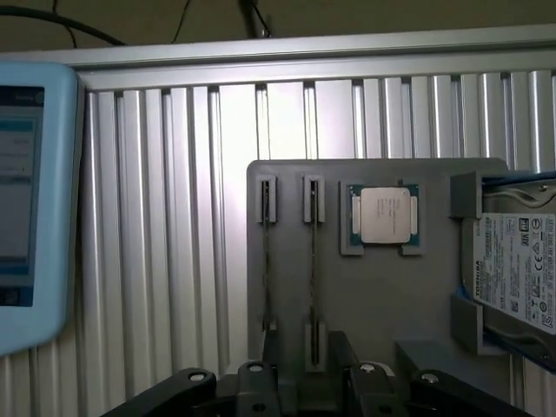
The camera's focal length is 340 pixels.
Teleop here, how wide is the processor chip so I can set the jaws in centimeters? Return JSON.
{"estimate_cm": 3.9}

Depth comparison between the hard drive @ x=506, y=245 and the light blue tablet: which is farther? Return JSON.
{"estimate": "light blue tablet"}

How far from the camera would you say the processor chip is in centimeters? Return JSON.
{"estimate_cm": 25.8}

